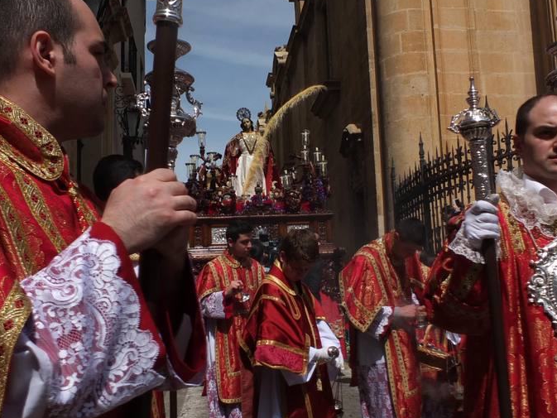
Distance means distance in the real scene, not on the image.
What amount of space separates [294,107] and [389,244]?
24.7 m

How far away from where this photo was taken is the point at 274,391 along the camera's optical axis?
4852 mm

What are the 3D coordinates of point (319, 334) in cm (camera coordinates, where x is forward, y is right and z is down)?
(499, 31, 94)

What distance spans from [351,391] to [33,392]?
33.3 feet

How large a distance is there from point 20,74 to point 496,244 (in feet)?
5.72

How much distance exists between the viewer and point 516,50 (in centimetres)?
1442

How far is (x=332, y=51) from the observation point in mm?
21431

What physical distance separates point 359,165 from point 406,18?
13.2 ft

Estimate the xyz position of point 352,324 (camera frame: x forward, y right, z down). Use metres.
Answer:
(5.88, 0.65, 1.03)

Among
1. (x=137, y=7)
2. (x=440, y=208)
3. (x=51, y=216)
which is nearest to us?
(x=51, y=216)

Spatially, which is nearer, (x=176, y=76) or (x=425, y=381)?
(x=176, y=76)

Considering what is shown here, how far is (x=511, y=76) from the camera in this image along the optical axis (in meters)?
14.3

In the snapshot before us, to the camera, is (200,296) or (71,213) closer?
(71,213)

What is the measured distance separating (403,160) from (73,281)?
12.7 meters

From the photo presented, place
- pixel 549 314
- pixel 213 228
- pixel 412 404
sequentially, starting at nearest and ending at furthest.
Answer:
pixel 549 314
pixel 412 404
pixel 213 228

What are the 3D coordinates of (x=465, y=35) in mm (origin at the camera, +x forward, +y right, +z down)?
(14181, 3962, -3668)

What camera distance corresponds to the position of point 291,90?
110 ft

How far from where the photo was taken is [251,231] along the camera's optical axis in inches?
316

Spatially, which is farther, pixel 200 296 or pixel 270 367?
pixel 200 296

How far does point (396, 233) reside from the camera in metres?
6.06

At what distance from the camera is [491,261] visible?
2.42 meters

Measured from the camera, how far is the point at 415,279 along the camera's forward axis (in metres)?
6.13

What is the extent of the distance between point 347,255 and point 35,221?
15.9m
